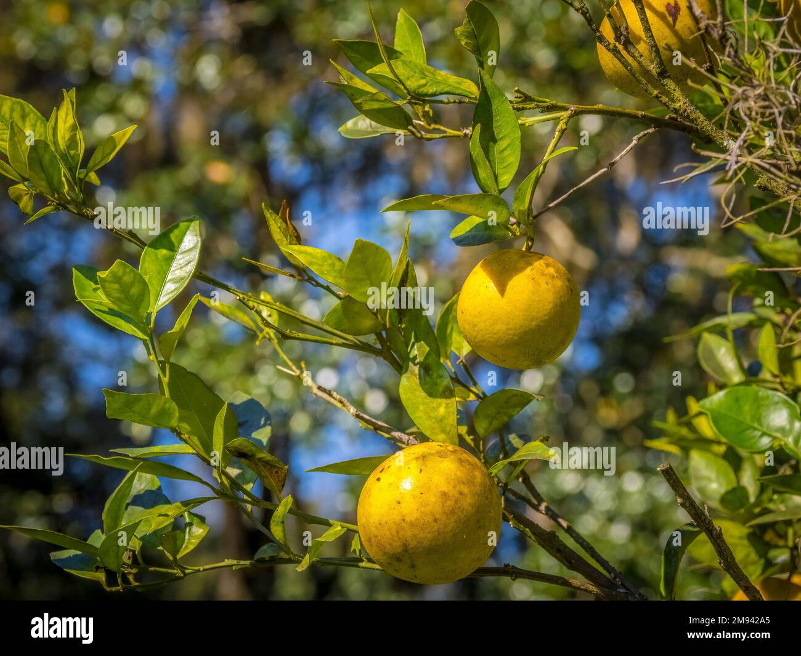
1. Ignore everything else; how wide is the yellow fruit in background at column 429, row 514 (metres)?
0.073 metres
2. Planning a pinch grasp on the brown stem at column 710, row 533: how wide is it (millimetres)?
8 millimetres
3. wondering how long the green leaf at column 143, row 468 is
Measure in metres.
0.083 metres
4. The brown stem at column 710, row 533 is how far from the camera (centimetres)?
63.6 centimetres
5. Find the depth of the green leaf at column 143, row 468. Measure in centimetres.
69.9 centimetres
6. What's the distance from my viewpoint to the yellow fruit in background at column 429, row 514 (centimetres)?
61.3 centimetres
